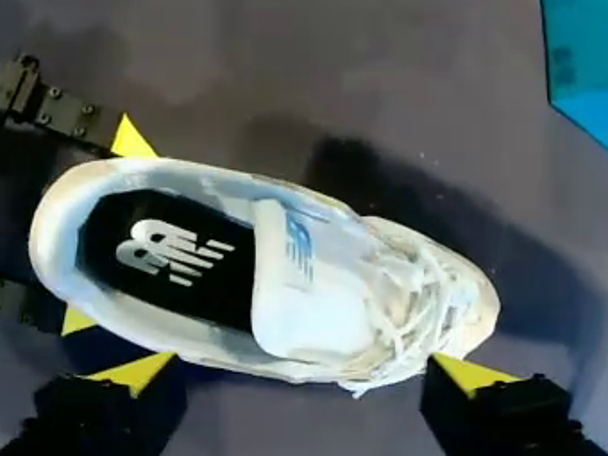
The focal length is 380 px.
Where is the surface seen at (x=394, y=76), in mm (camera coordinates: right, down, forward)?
(71, -119, 272)

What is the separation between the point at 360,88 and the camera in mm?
263

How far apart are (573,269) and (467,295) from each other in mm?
257

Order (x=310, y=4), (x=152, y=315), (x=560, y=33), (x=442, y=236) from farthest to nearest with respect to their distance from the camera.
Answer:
(x=560, y=33), (x=442, y=236), (x=310, y=4), (x=152, y=315)

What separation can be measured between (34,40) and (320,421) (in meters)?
0.352

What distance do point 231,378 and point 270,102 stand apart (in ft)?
0.619

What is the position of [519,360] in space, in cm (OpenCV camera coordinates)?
(22.0, 13.7, 32.4)

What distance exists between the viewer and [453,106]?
0.949ft

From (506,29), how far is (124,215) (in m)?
0.390

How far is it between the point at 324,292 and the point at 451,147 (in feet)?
0.677

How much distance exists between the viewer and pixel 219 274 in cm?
19.9

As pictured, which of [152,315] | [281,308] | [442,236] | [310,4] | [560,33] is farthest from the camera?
[560,33]

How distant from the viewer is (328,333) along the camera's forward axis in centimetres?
14.3

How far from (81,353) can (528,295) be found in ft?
1.272

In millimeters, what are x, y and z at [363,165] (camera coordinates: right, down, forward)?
(43, -45, 265)

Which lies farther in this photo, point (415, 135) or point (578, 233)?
point (578, 233)

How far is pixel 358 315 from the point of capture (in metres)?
0.151

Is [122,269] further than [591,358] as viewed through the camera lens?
No

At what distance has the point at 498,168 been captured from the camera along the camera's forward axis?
30.5 centimetres

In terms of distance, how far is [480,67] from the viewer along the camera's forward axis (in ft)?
0.984

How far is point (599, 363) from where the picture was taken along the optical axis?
389 millimetres

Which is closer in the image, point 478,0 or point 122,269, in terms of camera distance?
point 122,269

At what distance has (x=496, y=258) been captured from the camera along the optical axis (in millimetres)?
306
